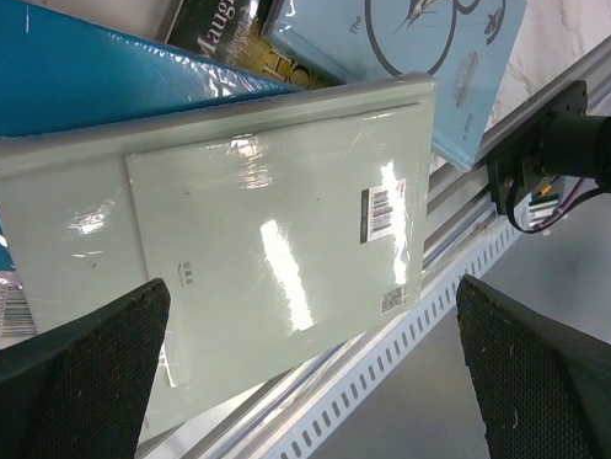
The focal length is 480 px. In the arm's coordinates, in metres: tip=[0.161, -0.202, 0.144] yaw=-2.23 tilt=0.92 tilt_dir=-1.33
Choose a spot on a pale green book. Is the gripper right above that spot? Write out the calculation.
Pale green book: at (246, 235)
Spot straight below the gripper: (194, 238)
Error right in the picture ≈ 0.025 m
Error up in the picture ≈ -0.002 m
Picture right, in the arm's axes = (cos(yaw), sin(yaw)) = (cos(-2.23), sin(-2.23)) = (-0.612, -0.790)
Picture up, in the arm's axes = (-sin(yaw), cos(yaw)) = (0.790, -0.612)
Move = error right * picture right + error up * picture up = 0.025 * (-0.612, -0.790) + (-0.002) * (0.790, -0.612) = (-0.017, -0.019) m
Target = tip + move = (0.161, -0.202) + (-0.017, -0.019) = (0.144, -0.221) m
Distance to move = sqrt((-0.017)^2 + (-0.019)^2) = 0.025 m
Lined up (within 0.02 m)? 0.025 >= 0.02, so no
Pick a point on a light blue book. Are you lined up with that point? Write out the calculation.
Light blue book: at (418, 12)
Spot straight below the gripper: (194, 238)
Error right in the picture ≈ 0.175 m
Error up in the picture ≈ 0.119 m
Picture right, in the arm's axes = (cos(yaw), sin(yaw)) = (cos(-2.23), sin(-2.23)) = (-0.612, -0.790)
Picture up, in the arm's axes = (-sin(yaw), cos(yaw)) = (0.790, -0.612)
Move = error right * picture right + error up * picture up = 0.175 * (-0.612, -0.790) + 0.119 * (0.790, -0.612) = (-0.013, -0.211) m
Target = tip + move = (0.161, -0.202) + (-0.013, -0.211) = (0.148, -0.413) m
Distance to move = sqrt((-0.013)^2 + (-0.211)^2) = 0.211 m
Lined up (within 0.02 m)? 0.211 >= 0.02, so no
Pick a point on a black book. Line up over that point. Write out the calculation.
Black book: at (228, 0)
Spot straight below the gripper: (194, 238)
Error right in the picture ≈ 0.042 m
Error up in the picture ≈ 0.110 m
Picture right, in the arm's axes = (cos(yaw), sin(yaw)) = (cos(-2.23), sin(-2.23)) = (-0.612, -0.790)
Picture up, in the arm's axes = (-sin(yaw), cos(yaw)) = (0.790, -0.612)
Move = error right * picture right + error up * picture up = 0.042 * (-0.612, -0.790) + 0.110 * (0.790, -0.612) = (0.061, -0.101) m
Target = tip + move = (0.161, -0.202) + (0.061, -0.101) = (0.222, -0.303) m
Distance to move = sqrt(0.061^2 + (-0.101)^2) = 0.118 m
Already lined up (within 0.02 m)? 0.118 >= 0.02, so no
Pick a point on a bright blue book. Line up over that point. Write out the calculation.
Bright blue book: at (62, 73)
Spot straight below the gripper: (194, 238)
Error right in the picture ≈ -0.044 m
Error up in the picture ≈ 0.068 m
Picture right, in the arm's axes = (cos(yaw), sin(yaw)) = (cos(-2.23), sin(-2.23)) = (-0.612, -0.790)
Picture up, in the arm's axes = (-sin(yaw), cos(yaw)) = (0.790, -0.612)
Move = error right * picture right + error up * picture up = -0.044 * (-0.612, -0.790) + 0.068 * (0.790, -0.612) = (0.081, -0.007) m
Target = tip + move = (0.161, -0.202) + (0.081, -0.007) = (0.242, -0.209) m
Distance to move = sqrt(0.081^2 + (-0.007)^2) = 0.081 m
Already lined up (within 0.02 m)? 0.081 >= 0.02, so no
